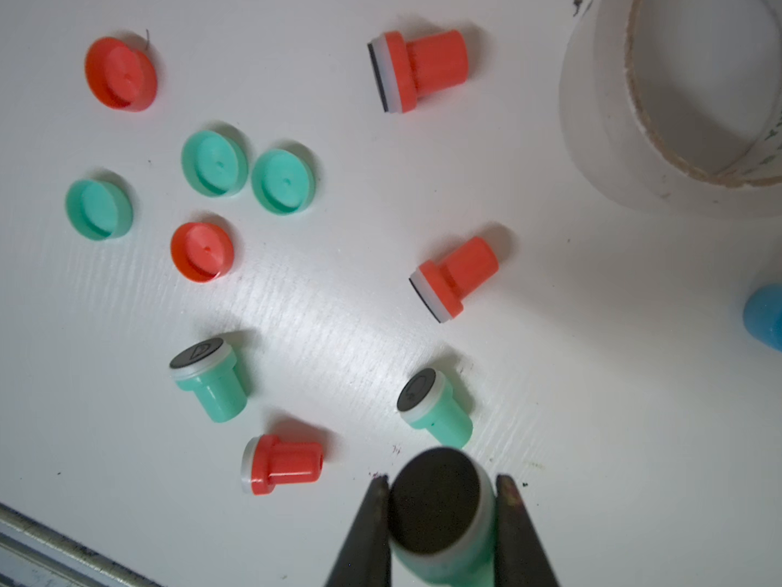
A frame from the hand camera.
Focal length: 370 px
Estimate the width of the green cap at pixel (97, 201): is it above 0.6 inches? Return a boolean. true
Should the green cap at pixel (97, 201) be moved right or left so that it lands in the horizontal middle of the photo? right
